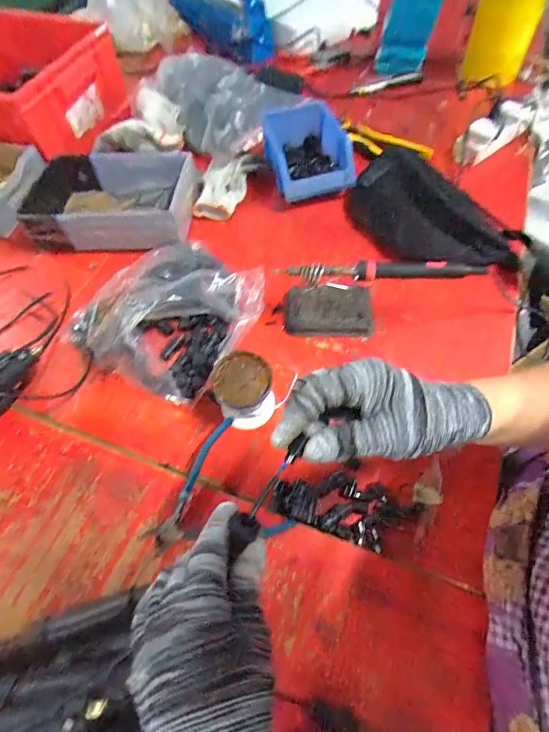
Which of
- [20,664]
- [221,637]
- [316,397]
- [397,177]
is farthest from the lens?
[397,177]

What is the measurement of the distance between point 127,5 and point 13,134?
54.8cm

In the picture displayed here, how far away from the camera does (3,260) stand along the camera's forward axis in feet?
2.016

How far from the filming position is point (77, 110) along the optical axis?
73.2cm

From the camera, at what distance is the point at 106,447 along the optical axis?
448mm

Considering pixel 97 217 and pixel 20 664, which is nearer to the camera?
pixel 20 664

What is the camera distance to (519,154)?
70.4 cm

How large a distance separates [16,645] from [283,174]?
2.189 ft

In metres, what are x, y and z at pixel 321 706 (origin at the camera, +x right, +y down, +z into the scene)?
(0.039, 0.284, 0.315)

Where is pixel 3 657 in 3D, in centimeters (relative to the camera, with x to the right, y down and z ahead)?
(-23.1, 24.9, 32.2)

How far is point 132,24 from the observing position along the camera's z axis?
0.953 meters

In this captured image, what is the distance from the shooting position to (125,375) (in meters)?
0.487

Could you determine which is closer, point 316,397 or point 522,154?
point 316,397

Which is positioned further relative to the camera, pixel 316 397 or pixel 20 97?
pixel 20 97

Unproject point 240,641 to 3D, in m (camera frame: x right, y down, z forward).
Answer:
(-0.017, 0.140, 0.191)

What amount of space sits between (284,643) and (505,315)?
1.558ft

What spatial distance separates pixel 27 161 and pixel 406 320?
27.96 inches

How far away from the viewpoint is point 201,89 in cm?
74.3

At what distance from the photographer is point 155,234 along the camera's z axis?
1.907 ft

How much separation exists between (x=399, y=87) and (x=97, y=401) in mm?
863

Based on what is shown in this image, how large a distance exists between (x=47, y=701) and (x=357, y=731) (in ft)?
0.791

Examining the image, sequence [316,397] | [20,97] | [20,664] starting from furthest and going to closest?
[20,97] → [20,664] → [316,397]

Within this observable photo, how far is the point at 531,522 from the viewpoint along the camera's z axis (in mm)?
338
